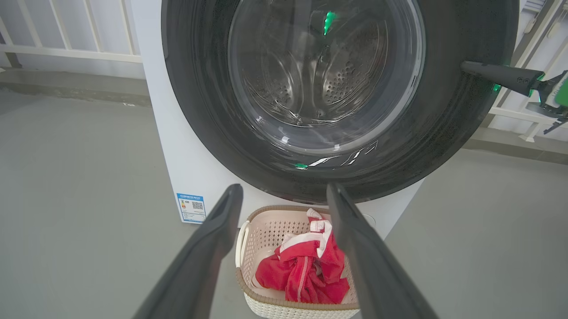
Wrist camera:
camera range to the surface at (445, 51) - 32.3 centimetres
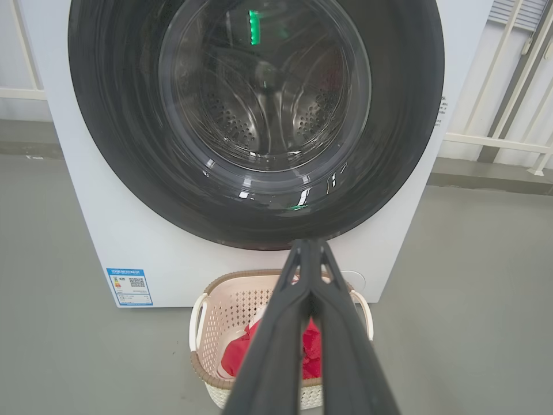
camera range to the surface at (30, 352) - 48.7 centimetres
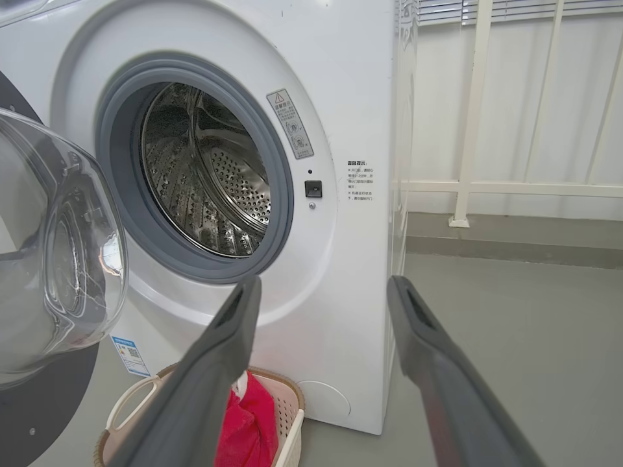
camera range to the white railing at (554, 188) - 111.4 centimetres
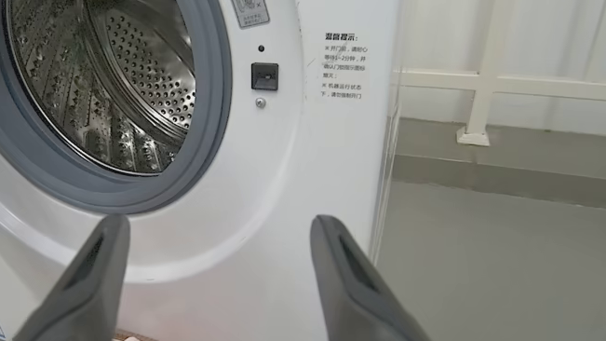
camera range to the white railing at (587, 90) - 120.3 centimetres
